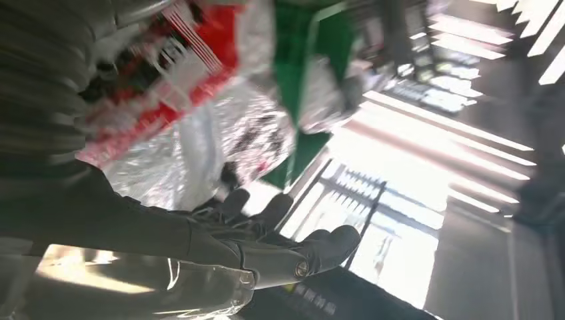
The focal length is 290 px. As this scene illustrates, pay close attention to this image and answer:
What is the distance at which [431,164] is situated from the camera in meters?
2.98

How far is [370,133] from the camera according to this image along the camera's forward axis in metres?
3.01

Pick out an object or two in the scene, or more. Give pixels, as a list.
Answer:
- crinkled package [200,120]
